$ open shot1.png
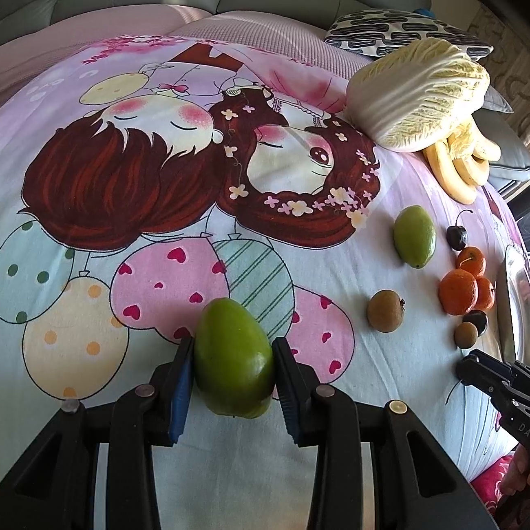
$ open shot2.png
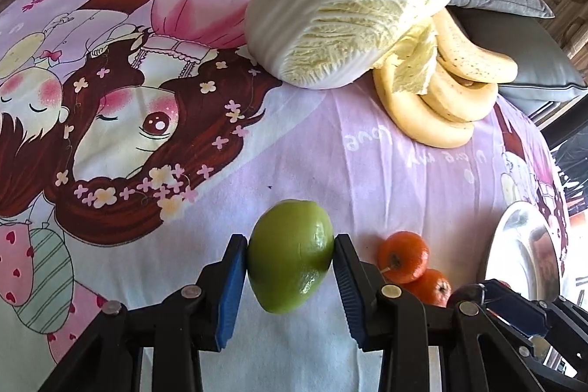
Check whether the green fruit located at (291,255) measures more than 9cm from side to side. no
